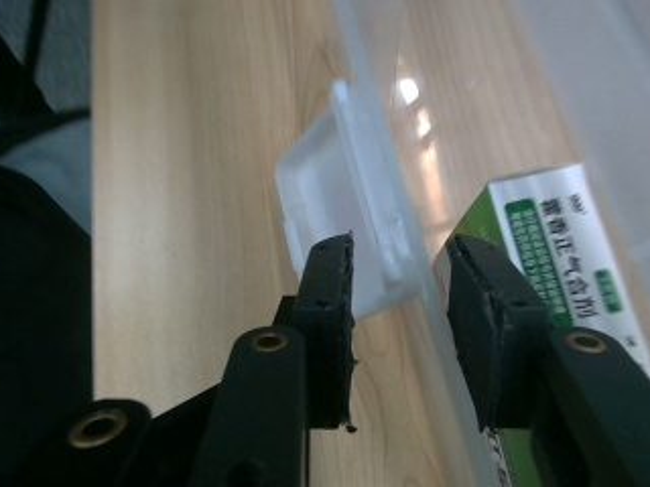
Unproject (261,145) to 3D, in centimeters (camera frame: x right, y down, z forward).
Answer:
(-3.4, -5.3, 24.0)

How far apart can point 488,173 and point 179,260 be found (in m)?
0.163

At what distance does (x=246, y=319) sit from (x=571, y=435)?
175 millimetres

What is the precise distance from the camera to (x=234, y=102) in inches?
9.82

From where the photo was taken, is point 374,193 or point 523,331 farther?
point 374,193

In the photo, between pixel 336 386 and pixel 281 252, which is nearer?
pixel 336 386

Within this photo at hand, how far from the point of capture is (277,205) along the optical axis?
9.04 inches

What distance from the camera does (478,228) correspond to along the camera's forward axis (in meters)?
0.122

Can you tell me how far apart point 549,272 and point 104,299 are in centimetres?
20.1

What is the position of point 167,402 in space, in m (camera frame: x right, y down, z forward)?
(-0.071, 0.073, 0.207)

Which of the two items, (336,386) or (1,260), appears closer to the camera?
(336,386)

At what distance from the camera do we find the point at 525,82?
9.34 inches

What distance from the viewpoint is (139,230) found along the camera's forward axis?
0.232 meters

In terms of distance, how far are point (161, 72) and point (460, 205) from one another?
0.184 meters

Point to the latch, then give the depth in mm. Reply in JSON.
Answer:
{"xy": [342, 218], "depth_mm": 158}

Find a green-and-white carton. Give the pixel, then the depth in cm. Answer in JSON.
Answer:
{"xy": [559, 260], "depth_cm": 11.2}

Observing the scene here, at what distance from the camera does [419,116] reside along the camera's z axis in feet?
0.776

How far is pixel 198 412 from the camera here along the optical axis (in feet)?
0.223

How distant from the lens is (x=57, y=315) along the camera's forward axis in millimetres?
277
